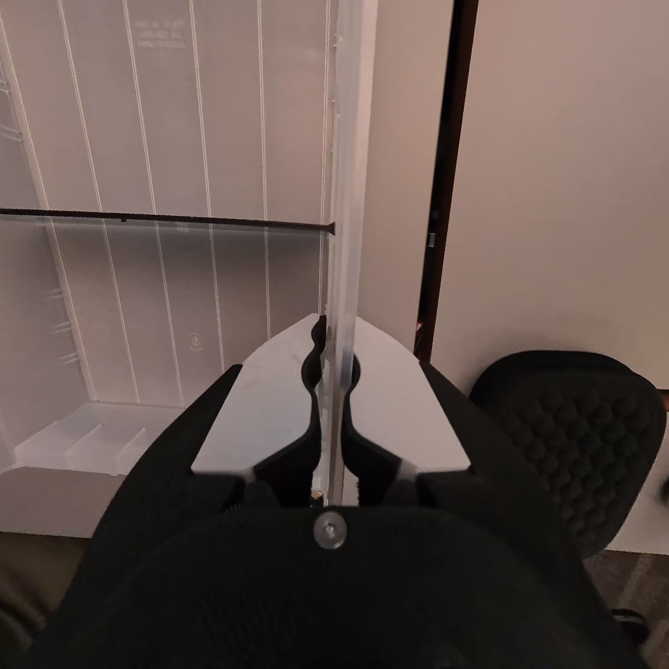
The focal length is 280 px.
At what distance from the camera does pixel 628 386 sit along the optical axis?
0.188 metres

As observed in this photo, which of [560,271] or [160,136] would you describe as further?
[560,271]

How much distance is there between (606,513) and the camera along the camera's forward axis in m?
0.217

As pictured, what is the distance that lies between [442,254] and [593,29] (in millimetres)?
128

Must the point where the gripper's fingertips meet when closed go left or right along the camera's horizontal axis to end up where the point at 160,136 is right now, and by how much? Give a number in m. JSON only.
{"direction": "left", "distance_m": 0.099}

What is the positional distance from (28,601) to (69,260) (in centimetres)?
50.5

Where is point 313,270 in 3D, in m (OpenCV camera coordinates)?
(-0.014, -0.041, 0.180)

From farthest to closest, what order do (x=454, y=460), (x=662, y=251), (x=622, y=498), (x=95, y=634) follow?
(x=622, y=498) → (x=662, y=251) → (x=454, y=460) → (x=95, y=634)

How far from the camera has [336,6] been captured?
14.0cm

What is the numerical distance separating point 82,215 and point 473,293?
254 millimetres

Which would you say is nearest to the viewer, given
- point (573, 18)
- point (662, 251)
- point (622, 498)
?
point (573, 18)

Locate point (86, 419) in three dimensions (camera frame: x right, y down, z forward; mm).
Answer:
(-183, 63, 207)

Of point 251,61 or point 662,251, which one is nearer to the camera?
point 251,61

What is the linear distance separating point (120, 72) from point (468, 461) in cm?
24.4

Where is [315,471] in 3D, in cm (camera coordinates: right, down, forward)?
(-1.1, 7.9, 16.2)

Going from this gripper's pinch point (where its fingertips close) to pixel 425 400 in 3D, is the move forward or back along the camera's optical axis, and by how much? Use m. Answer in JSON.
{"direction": "back", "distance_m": 0.063}

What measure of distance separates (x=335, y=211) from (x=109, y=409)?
224 millimetres

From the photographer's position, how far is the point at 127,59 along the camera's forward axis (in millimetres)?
151

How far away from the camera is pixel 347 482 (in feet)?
0.757

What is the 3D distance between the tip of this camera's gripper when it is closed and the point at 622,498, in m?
0.263

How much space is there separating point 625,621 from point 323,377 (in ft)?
6.853

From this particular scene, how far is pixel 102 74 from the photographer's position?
0.154 metres

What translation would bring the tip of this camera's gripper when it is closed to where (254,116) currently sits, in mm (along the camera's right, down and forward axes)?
(-43, -114, 11)

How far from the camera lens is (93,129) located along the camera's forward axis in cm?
16.2

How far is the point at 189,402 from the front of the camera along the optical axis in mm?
216

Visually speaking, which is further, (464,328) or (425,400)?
(464,328)

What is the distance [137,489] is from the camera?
0.060 metres
